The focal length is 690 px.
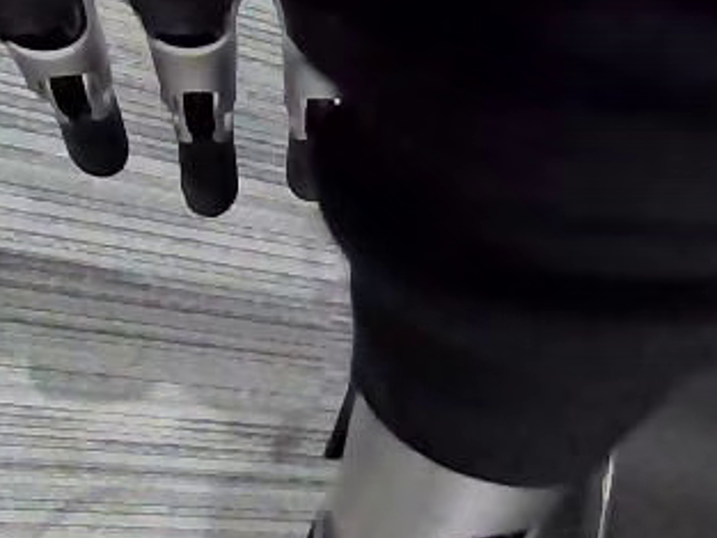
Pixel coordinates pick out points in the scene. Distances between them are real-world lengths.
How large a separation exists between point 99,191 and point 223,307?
13.7 cm

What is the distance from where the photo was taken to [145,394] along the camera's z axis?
0.552 metres

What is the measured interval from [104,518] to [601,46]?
57.6 centimetres

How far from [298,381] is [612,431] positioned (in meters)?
0.522

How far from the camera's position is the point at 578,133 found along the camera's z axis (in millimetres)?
65

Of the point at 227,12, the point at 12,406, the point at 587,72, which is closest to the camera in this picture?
the point at 587,72

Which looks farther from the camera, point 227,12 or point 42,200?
point 42,200

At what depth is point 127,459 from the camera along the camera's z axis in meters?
0.548

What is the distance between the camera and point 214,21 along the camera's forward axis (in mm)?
137

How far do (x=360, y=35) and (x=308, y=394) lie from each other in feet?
1.828

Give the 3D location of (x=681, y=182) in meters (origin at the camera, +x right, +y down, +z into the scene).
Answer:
(0.028, -0.008, 0.066)

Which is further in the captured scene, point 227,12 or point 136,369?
point 136,369

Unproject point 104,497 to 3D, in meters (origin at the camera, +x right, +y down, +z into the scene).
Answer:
(-0.206, 0.186, 0.541)

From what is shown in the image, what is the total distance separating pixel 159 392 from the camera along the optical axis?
1.826ft

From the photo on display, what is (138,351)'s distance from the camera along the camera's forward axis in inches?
21.66

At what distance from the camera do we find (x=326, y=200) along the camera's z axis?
86 mm

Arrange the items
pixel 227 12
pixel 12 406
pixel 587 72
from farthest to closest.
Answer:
pixel 12 406, pixel 227 12, pixel 587 72

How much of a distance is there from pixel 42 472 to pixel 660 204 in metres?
0.559

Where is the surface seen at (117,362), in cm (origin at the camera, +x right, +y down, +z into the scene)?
(-19.4, 7.7, 54.4)

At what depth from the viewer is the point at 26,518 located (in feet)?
1.704

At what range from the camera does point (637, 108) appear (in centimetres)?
6.4

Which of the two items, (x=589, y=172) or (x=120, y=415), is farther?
(x=120, y=415)

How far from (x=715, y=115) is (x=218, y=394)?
547 millimetres
